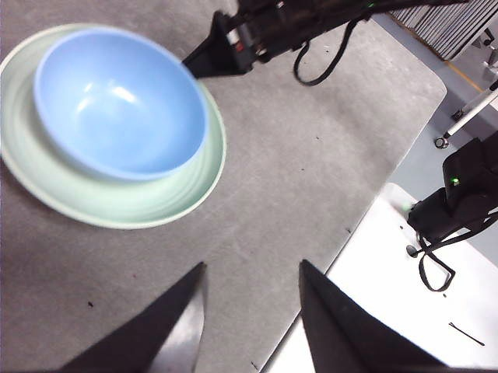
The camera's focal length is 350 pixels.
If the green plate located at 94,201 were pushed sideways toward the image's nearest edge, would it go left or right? Left
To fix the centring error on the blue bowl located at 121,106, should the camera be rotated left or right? Left
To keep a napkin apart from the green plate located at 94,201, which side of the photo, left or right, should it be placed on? Right
